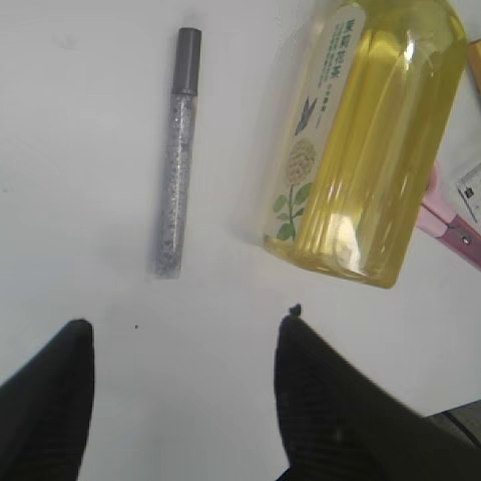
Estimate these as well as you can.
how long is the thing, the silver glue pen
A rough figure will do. 5 in
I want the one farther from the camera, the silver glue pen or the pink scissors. the pink scissors
